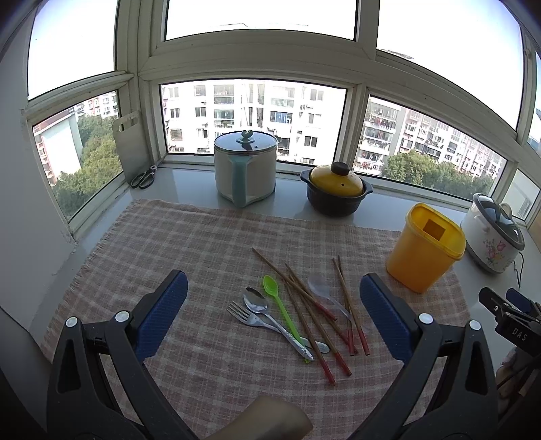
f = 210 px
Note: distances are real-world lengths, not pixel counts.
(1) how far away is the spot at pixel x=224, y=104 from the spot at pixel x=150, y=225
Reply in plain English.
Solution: The vector from the spot at pixel x=150, y=225 to the spot at pixel x=224, y=104 has a length of 43.6 cm.
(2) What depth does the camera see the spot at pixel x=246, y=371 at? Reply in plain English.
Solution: In camera coordinates, the spot at pixel x=246, y=371 has a depth of 23.9 cm.
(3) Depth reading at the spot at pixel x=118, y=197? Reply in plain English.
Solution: The image puts the spot at pixel x=118, y=197 at a depth of 54.2 cm.
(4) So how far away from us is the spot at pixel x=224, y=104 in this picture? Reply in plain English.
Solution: Along the camera's viewing axis, the spot at pixel x=224, y=104 is 60.1 cm out.
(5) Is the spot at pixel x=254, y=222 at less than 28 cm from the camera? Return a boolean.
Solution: False
